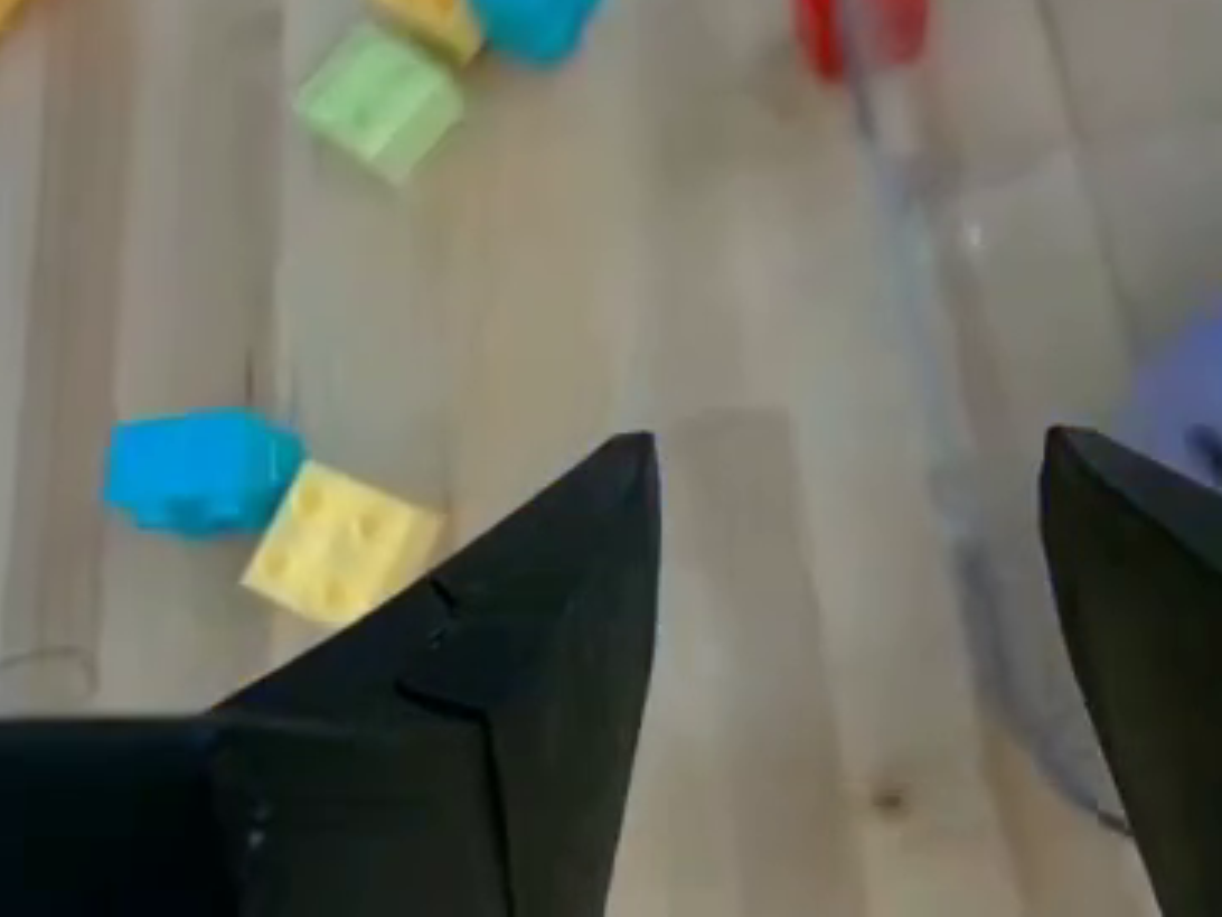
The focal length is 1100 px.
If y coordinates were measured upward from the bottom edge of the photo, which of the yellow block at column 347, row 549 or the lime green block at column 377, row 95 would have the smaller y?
the yellow block

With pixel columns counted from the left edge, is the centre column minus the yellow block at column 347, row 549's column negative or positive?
positive

